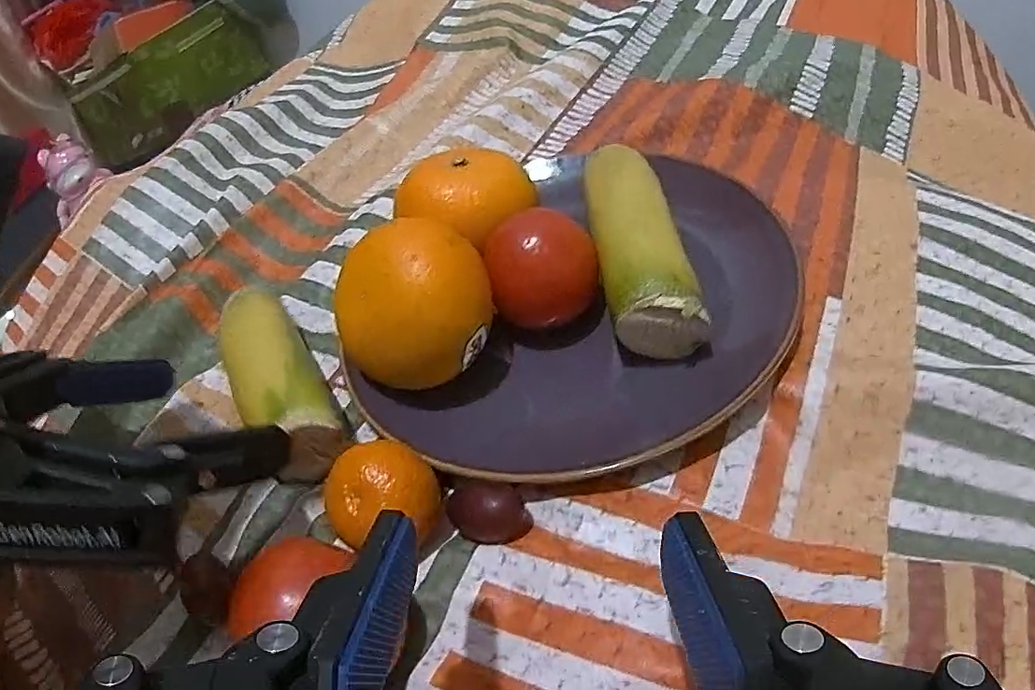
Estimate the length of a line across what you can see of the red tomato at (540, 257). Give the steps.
Actual size ≈ 4.6 cm
Edges: (529, 209), (556, 326)
Size in the image = sqrt((556 - 529)^2 + (326 - 209)^2) = 120 px
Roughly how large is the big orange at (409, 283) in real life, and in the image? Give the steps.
Actual size ≈ 6.2 cm
Edges: (399, 220), (427, 387)
Size in the image = sqrt((427 - 399)^2 + (387 - 220)^2) = 169 px
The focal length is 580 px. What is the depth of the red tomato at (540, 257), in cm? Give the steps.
Distance = focal length * actual size / size in the image = 580 * 4.6 / 120 = 22.2 cm
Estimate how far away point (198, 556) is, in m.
0.170
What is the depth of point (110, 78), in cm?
101.3
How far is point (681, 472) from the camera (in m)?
0.182
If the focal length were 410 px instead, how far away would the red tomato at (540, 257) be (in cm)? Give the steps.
Distance = focal length * actual size / size in the image = 410 * 4.6 / 120 = 15.7 cm
